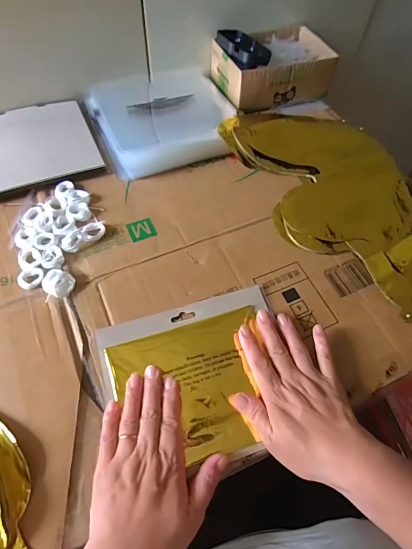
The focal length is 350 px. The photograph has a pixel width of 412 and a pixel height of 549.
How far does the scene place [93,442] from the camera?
0.334m

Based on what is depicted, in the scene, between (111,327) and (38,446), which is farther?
(111,327)

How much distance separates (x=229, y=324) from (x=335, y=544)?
306mm

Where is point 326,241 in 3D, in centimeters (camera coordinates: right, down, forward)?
(15.8, -4.3, 46.0)

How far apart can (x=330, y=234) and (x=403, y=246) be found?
9.5cm

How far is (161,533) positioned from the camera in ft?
0.880

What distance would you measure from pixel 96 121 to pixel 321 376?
49.7 centimetres

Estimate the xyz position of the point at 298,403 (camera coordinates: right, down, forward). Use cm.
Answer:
(8.6, 12.1, 32.6)

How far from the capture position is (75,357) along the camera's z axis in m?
0.371

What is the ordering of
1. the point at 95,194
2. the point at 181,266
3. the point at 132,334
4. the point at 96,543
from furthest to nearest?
the point at 95,194
the point at 181,266
the point at 132,334
the point at 96,543

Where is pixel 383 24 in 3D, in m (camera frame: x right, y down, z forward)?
(0.630, -0.887, 1.240)

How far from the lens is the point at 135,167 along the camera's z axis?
51.3 centimetres

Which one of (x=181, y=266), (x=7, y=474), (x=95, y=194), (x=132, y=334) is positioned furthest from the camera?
(x=95, y=194)

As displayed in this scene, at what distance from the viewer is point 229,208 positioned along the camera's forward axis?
484 mm

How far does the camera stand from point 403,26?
119.4 centimetres

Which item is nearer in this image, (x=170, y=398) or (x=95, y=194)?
(x=170, y=398)

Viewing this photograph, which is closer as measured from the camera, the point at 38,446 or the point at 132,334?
the point at 38,446

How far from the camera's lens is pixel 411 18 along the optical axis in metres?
1.164

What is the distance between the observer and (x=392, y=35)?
4.060 ft

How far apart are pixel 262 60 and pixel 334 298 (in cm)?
39.9

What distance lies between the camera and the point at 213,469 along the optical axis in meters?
0.313

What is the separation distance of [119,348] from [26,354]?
9.7 cm

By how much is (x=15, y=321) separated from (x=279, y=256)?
0.320 metres
